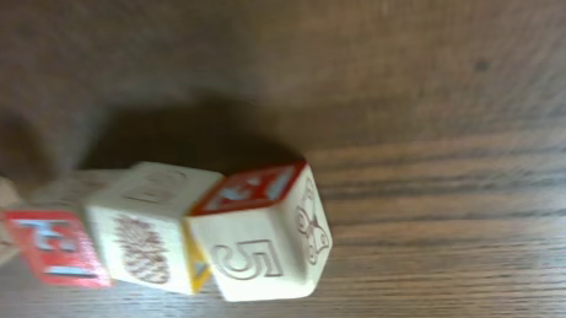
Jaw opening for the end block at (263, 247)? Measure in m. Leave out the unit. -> 0.040
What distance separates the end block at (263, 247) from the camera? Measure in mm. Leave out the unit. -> 107
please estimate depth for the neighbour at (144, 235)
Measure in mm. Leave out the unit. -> 116
